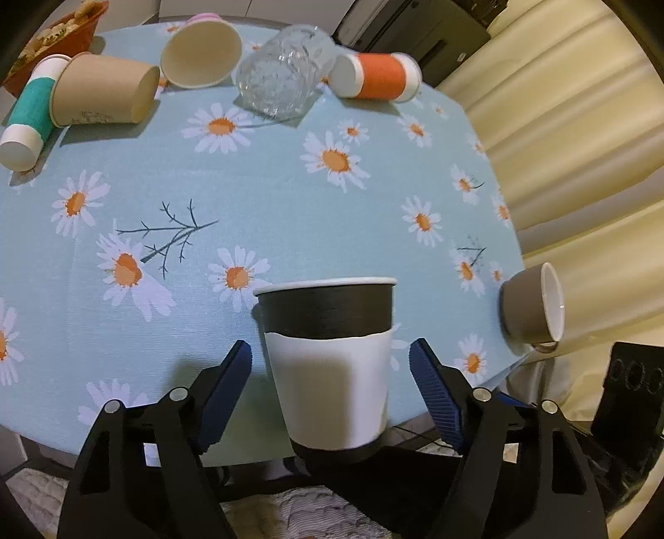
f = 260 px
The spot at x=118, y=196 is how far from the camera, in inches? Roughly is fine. 5 in
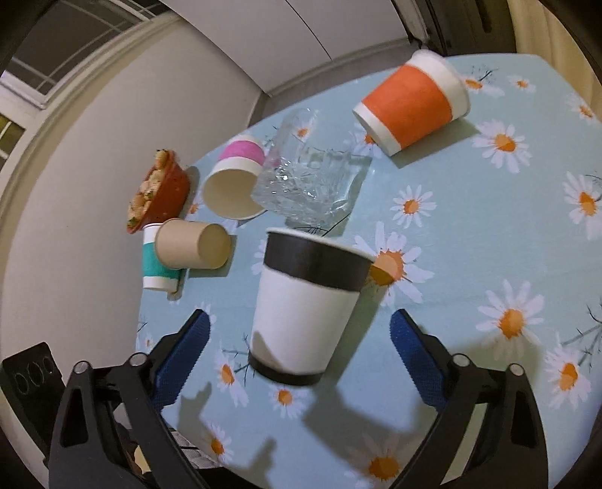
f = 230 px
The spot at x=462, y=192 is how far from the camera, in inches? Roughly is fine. 6 in
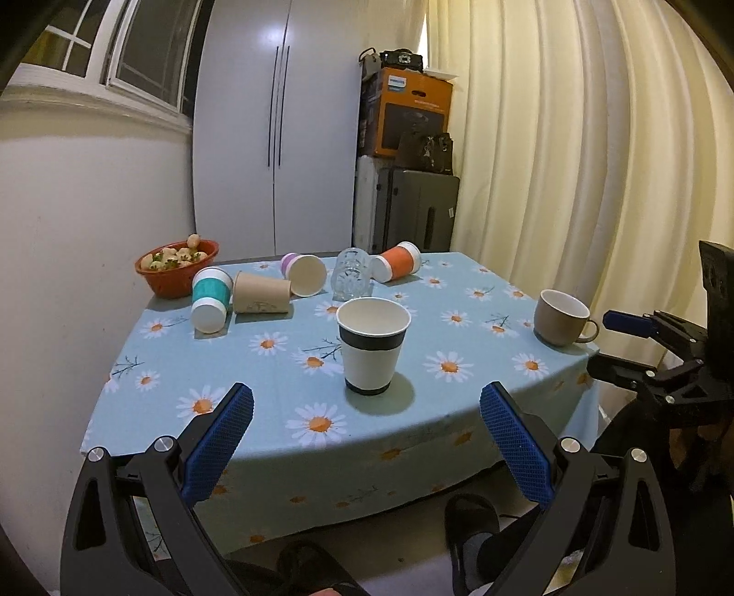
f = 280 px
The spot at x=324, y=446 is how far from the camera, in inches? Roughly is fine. 9 in
